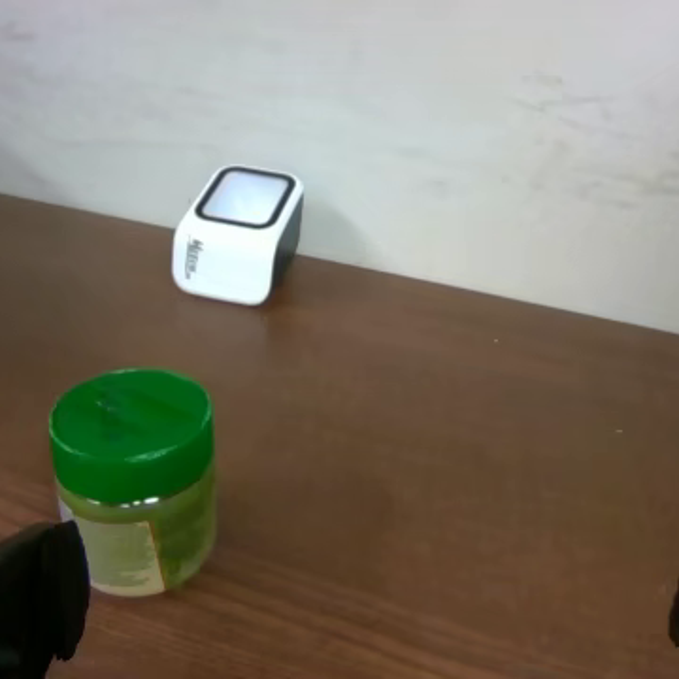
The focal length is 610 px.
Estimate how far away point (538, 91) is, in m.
0.531
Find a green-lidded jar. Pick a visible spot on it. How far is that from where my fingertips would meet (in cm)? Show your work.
Where the fingertips would meet: pixel (374, 562), depth ≈ 9.5 cm
Green-lidded jar: pixel (131, 421), depth ≈ 25.5 cm
Forward = object depth - fingertip depth = 25.5 - 9.5 = 16.0 cm
Right of the fingertips ≈ -10.2 cm
Down from the fingertips ≈ 0.0 cm
Straight-line distance = √(forward² + right² + down²) = √(16.0² + (-10.2)² + 0.0²) = 19.0 cm
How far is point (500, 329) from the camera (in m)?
0.562
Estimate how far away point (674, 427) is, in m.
0.457
